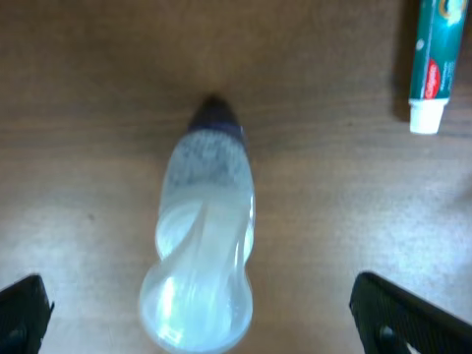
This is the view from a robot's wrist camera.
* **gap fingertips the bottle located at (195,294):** 4 millimetres
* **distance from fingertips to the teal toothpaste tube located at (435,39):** 210 millimetres
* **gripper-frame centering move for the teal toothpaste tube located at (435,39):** 143 millimetres to the right, 63 millimetres up
